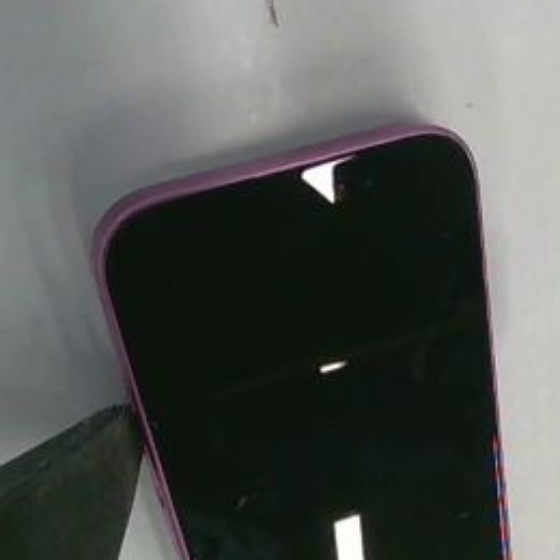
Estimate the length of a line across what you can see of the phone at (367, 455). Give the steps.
Actual span ≈ 7.3 cm
Opposite edges: (165, 507), (497, 423)
Apparent span = √((497 − 165)² + (507 − 423)²) = 342 px
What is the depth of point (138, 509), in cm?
15.8
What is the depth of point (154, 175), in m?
0.141
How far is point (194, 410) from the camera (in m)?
0.150
